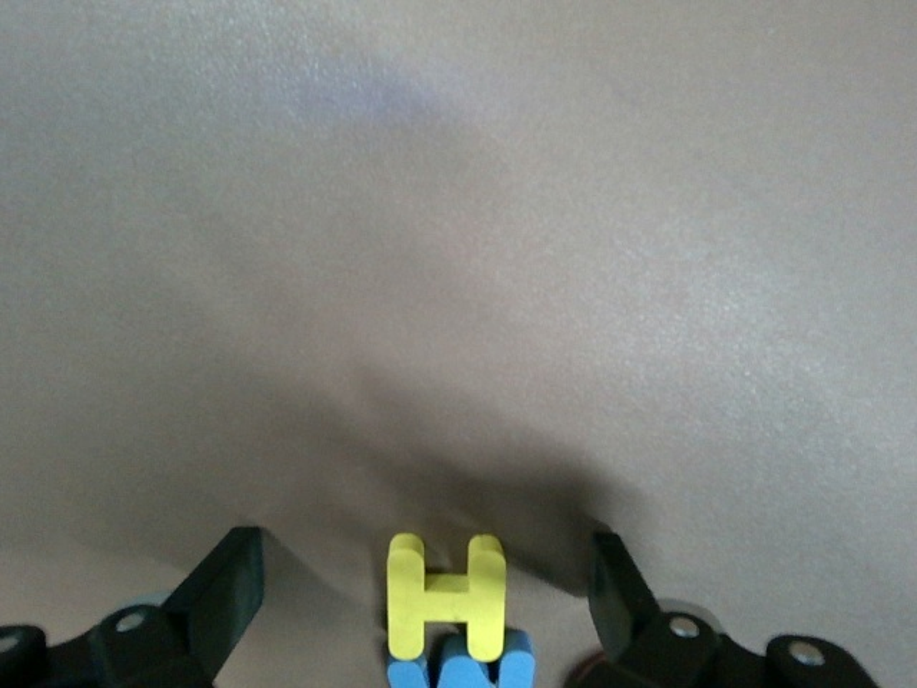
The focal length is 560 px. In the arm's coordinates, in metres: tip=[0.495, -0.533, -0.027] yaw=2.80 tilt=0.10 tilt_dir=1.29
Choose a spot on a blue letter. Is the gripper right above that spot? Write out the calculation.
Blue letter: at (456, 668)
Spot straight below the gripper: (428, 560)
Gap right in the picture ≈ 0.009 m
Gap up in the picture ≈ -0.015 m
Picture right, in the arm's axes = (cos(yaw), sin(yaw)) = (cos(2.80), sin(2.80)) = (-0.942, 0.335)
Picture up, in the arm's axes = (-sin(yaw), cos(yaw)) = (-0.335, -0.942)
Move = gap right × picture right + gap up × picture up = 0.009 × (-0.942, 0.335) + (-0.015) × (-0.335, -0.942) = (-0.003, 0.017) m
Goal = tip + move = (0.495, -0.533) + (-0.003, 0.017) = (0.492, -0.516) m
Distance to move = √((-0.003)² + 0.017²) = 0.017 m
Lined up (within 0.02 m)? 0.017 < 0.02, so yes
